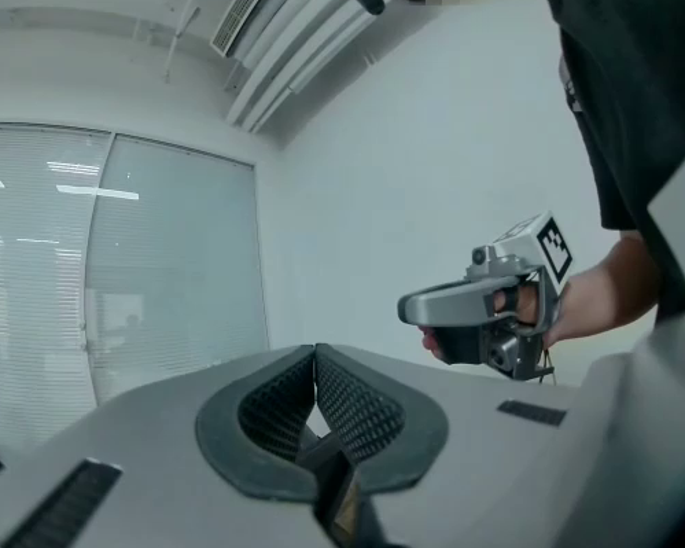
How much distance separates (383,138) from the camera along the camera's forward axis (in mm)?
1037

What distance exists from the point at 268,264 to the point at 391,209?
918 millimetres

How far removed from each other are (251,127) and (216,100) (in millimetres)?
410

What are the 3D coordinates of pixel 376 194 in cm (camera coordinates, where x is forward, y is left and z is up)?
(109.1, -19.6, 43.6)

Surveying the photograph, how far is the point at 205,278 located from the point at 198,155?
0.880 metres

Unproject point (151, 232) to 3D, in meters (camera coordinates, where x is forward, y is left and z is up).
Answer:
(0.875, 1.080, 0.213)

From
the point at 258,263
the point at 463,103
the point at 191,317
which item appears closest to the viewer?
the point at 463,103

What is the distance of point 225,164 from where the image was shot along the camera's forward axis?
49.64 inches

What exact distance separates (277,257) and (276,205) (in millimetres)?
436

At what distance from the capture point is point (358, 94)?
1.107 meters

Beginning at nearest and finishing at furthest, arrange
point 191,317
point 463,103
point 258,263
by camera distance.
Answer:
1. point 463,103
2. point 191,317
3. point 258,263

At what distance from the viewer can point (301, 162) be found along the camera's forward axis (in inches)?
58.17

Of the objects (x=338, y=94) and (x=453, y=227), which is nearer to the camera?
(x=453, y=227)

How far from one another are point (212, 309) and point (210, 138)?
1268mm

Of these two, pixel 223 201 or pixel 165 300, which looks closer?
pixel 165 300

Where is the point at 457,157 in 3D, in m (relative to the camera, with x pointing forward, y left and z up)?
(0.816, -0.545, 0.520)

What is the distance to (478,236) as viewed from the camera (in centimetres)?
80.1

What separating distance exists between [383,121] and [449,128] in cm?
39.9

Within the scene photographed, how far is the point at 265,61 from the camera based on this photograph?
88.5cm

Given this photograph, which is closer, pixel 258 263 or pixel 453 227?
pixel 453 227

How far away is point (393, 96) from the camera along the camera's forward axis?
968mm

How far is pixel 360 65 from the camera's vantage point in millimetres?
1073

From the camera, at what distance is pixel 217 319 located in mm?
1126
